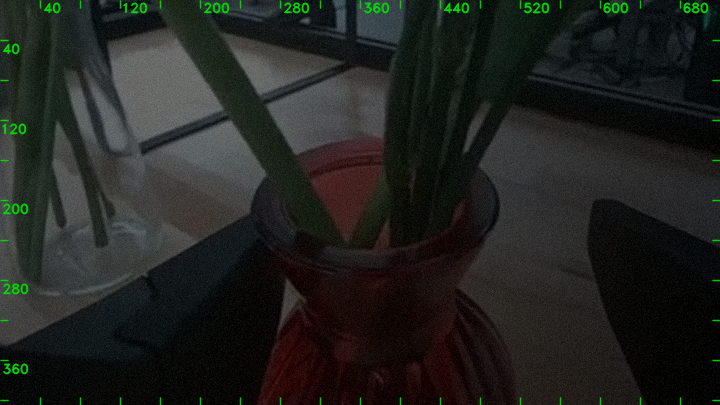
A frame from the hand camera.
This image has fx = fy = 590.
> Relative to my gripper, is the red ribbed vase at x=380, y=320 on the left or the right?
left
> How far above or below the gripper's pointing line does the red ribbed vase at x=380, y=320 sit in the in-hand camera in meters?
0.007 metres down
